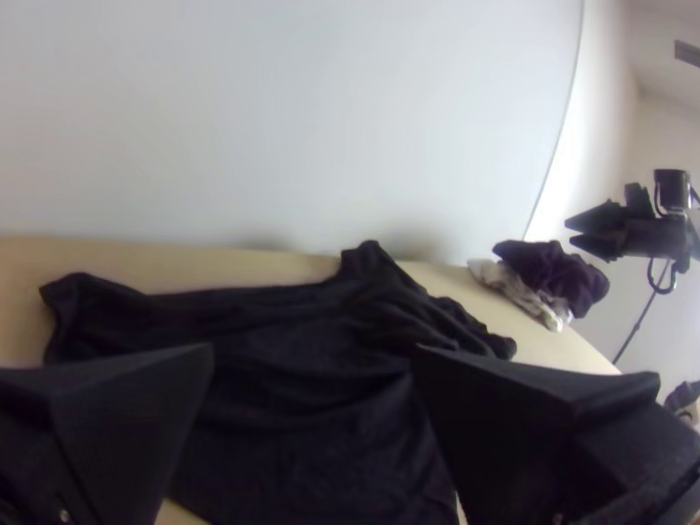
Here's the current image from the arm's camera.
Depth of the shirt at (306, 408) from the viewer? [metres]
Close to 0.301 m.

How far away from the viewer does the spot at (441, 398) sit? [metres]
Depth: 0.088 m.

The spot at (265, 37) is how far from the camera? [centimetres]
Maybe 52.1 cm.

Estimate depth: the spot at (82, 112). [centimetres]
Approximately 42.0 cm.

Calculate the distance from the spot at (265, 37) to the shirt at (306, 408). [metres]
My estimate is 0.624 m.

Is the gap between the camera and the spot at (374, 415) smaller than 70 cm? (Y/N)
Y

